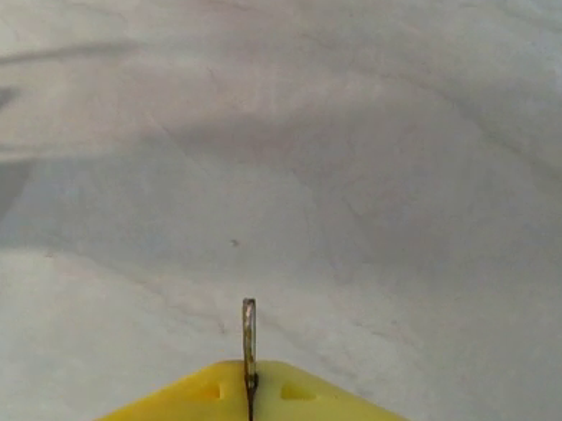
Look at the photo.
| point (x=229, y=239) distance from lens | 33.2 cm. |
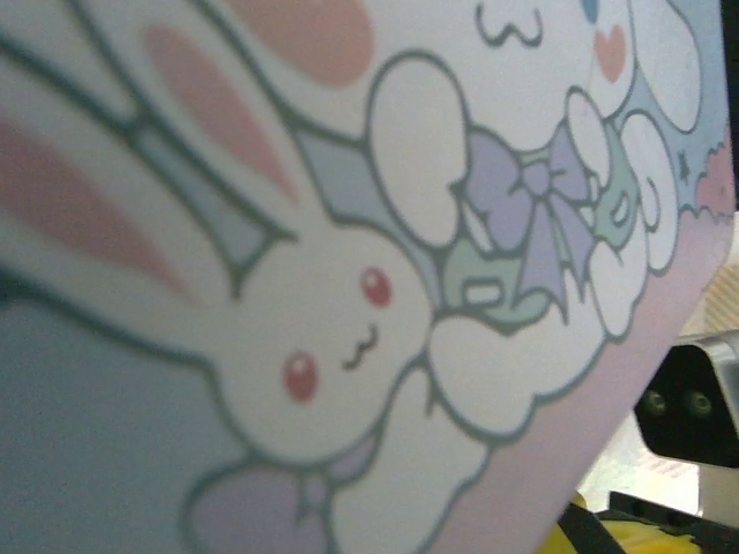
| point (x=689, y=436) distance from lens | 15.7 cm. |
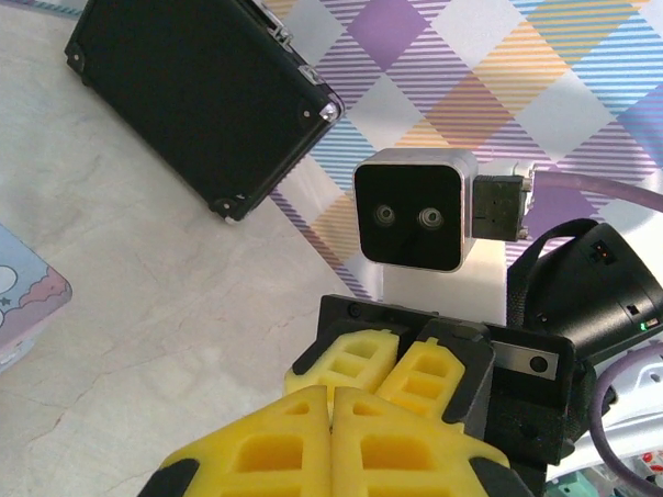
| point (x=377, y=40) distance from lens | 63.4 cm. |
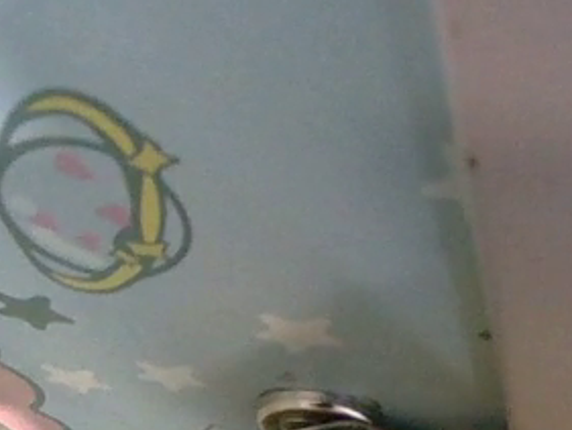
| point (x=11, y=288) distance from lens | 7.4 cm. |
